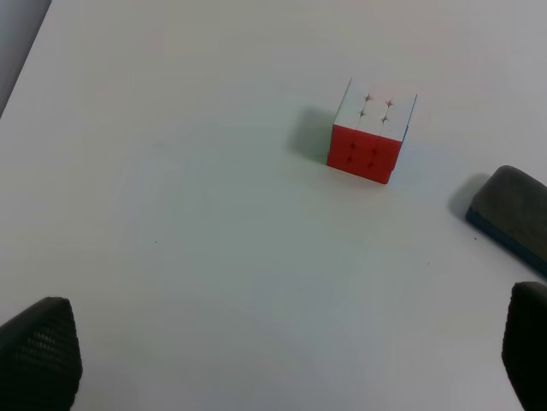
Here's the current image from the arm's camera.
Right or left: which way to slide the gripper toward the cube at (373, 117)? Easy: right.
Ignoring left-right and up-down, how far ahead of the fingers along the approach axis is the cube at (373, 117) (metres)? Roughly 0.304 metres ahead of the tips.
